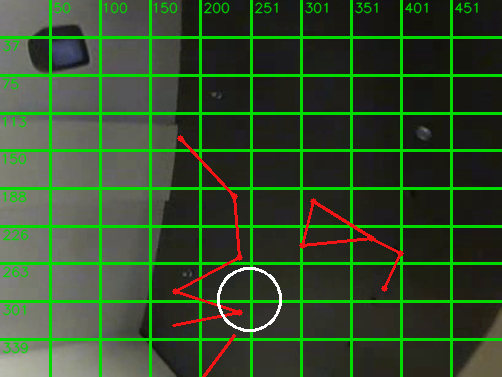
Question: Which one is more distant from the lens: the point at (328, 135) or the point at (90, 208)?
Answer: the point at (90, 208)

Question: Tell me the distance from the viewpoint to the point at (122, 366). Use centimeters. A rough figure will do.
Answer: about 33 centimeters

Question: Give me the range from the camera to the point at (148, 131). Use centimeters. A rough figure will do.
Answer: about 33 centimeters

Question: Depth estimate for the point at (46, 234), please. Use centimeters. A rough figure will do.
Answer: about 29 centimeters

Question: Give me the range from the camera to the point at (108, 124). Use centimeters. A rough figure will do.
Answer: about 30 centimeters

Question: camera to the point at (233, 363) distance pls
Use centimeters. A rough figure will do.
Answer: about 30 centimeters

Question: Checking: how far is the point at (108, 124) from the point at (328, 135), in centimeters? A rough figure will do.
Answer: about 17 centimeters

